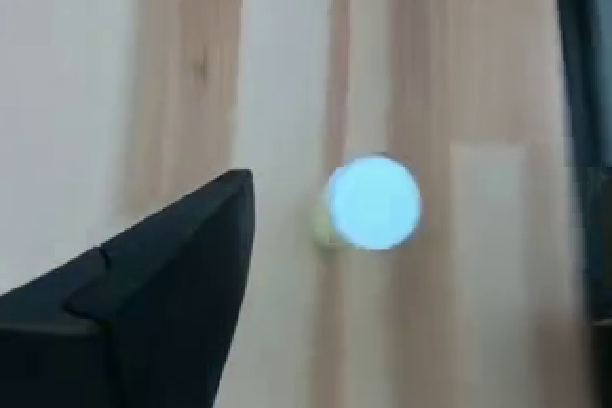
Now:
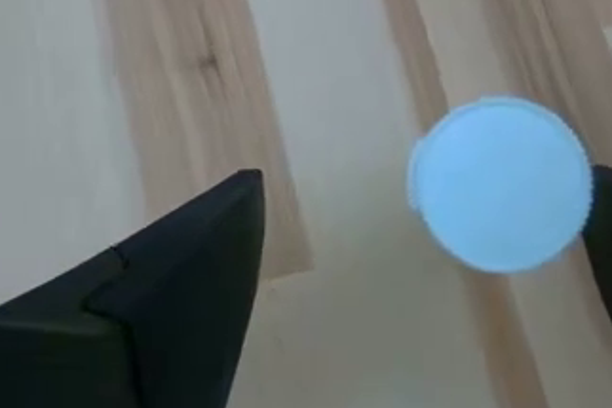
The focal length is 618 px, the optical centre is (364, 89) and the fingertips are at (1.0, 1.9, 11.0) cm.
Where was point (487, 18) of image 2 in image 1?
[388, 107]
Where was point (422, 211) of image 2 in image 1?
[334, 208]
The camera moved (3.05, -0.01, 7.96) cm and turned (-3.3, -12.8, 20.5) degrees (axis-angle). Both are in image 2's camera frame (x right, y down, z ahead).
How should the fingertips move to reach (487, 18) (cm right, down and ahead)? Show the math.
In image 1: (388, 107)
Lens distortion: small
With the camera's turn undone = (388, 107) rotated by (3.3, 12.8, -20.5) degrees = (525, 37)
Disparity in x = 525 - 487 = 38 px
Pixels from centre = 525 - 364 = 161 px
Depth = (focal length · move right - pixels from centre · move ahead) / disparity = (618 · 3.05 - 161 · 7.96) / 38 = (1884.9 - 1281.56) / 38 = 603.34 / 38 = 15.9 cm
Right of the camera = (x - centre x) · depth / focal length = (487 - 364) · 15.9 / 618 = 3.2 cm
Down from the camera = (y - centre y) · depth / focal length = (18 - 89) · 15.9 / 618 = -1.8 cm
From the fingertips = (right, down, depth) - fingertips = (3.2, -1.8, 15.9) - (1.0, 1.9, 11.0) = (2.2, -3.7, 4.9) cm
Between the fingers? no
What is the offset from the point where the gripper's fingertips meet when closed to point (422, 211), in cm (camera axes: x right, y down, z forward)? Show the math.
In image 1: (334, 208)
Lens distortion: small
With the camera's turn undone = (334, 208) rotated by (3.3, 12.8, -20.5) degrees = (508, 152)
Disparity in x = 508 - 422 = 86 px
Pixels from centre = 508 - 364 = 144 px
Depth = (focal length · move right - pixels from centre · move ahead) / disparity = (618 · 3.05 - 144 · 7.96) / 86 = (1884.9 - 1146.24) / 86 = 738.66 / 86 = 8.6 cm
Right of the camera = (x - centre x) · depth / focal length = (422 - 364) · 8.6 / 618 = 0.8 cm
Down from the camera = (y - centre y) · depth / focal length = (211 - 89) · 8.6 / 618 = 1.7 cm
From the fingertips = (right, down, depth) - fingertips = (0.8, 1.7, 8.6) - (1.0, 1.9, 11.0) = (-0.2, -0.2, -2.4) cm
Between the fingers? maybe
